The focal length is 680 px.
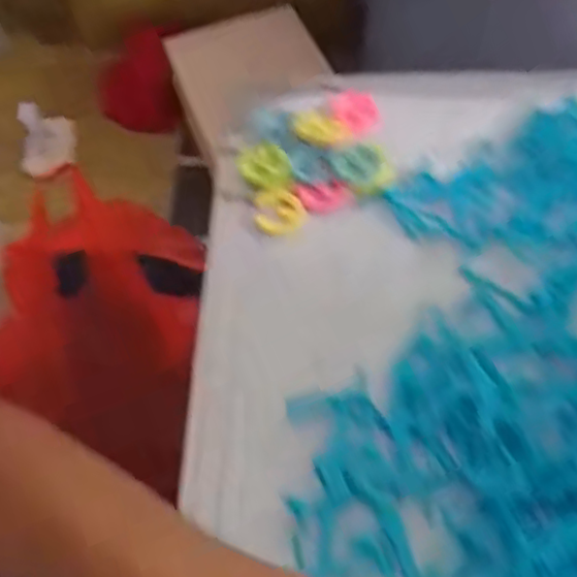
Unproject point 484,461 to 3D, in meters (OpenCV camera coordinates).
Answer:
(0.087, 0.076, 0.316)

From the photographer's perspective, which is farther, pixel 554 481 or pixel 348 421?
pixel 348 421

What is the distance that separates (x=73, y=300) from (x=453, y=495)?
1.689 ft

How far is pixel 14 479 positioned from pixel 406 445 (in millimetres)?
170

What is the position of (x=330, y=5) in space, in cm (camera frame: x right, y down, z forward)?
(6.7, -44.8, 104.2)

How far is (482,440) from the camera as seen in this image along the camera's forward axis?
320mm

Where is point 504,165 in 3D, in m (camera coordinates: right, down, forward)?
(0.131, -0.075, 0.411)

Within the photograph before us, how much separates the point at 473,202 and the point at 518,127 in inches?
2.59

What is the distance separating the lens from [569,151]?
1.329ft

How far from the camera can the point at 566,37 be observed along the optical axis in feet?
2.633

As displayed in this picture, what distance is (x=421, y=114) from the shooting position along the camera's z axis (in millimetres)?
432

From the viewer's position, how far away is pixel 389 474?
326mm

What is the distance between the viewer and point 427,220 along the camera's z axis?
1.294 ft

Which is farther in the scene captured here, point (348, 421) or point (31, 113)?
point (31, 113)

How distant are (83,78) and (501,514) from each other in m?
1.115

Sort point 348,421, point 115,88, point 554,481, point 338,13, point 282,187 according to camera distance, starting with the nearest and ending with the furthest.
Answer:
point 554,481, point 348,421, point 282,187, point 338,13, point 115,88

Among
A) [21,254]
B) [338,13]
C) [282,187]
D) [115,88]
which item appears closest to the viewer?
[282,187]

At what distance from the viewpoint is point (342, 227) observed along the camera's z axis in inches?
15.66

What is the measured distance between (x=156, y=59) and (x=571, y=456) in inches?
39.37

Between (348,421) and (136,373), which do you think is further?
(136,373)

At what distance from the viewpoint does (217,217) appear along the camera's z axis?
0.406m

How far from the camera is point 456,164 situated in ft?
1.351

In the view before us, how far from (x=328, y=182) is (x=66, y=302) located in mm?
416
